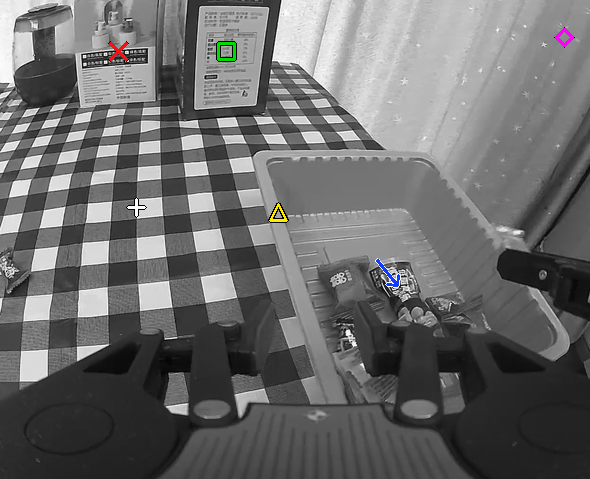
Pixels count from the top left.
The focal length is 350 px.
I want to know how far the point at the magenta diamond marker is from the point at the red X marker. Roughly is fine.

113 cm.

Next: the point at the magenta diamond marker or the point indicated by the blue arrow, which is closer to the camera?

The point indicated by the blue arrow.

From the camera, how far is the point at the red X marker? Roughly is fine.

43 cm.

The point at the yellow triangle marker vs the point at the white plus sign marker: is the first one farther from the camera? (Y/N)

N.

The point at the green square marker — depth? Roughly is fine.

42 cm.

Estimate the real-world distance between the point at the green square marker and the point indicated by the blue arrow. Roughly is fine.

37 cm.

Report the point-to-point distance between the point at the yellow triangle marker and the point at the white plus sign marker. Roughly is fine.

17 cm.

